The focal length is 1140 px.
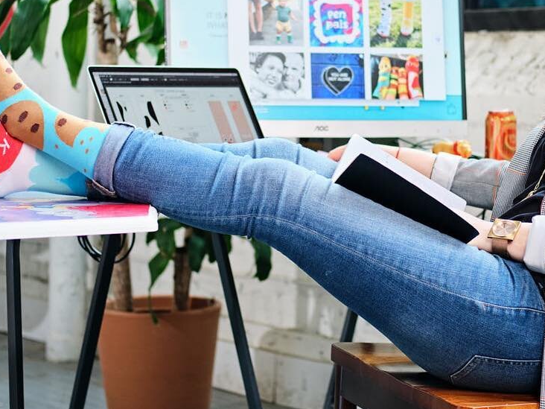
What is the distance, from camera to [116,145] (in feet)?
5.07

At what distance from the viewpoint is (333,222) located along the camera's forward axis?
4.85ft

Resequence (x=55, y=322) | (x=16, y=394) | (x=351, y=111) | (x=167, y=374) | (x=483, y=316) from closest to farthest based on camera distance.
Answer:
(x=483, y=316) < (x=16, y=394) < (x=351, y=111) < (x=167, y=374) < (x=55, y=322)

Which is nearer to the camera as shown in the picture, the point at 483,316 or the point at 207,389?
the point at 483,316

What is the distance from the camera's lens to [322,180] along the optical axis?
152cm

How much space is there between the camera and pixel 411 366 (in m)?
1.68

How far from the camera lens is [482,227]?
1564mm

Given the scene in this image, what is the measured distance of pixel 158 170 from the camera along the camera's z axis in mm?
1518

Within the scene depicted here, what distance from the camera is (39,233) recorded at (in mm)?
1340

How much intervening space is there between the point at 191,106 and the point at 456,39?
69 cm

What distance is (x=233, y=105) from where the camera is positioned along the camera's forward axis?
6.78ft

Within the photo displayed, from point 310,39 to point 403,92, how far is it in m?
0.23

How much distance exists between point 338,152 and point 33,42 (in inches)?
45.0

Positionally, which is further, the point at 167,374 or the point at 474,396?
the point at 167,374

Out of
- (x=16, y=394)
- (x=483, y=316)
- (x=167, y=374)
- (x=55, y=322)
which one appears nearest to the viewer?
(x=483, y=316)

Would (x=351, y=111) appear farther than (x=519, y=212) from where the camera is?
Yes

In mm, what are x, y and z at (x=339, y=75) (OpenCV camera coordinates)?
(139, -269, 2371)

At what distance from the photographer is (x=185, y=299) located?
3107 millimetres

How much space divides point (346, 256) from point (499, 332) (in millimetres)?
225

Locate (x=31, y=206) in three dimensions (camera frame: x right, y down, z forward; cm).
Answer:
(-32, 0, 152)

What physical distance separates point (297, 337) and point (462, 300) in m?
1.88

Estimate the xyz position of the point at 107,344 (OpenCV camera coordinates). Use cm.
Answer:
(-43, 37, 306)

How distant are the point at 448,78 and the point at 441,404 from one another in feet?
3.61
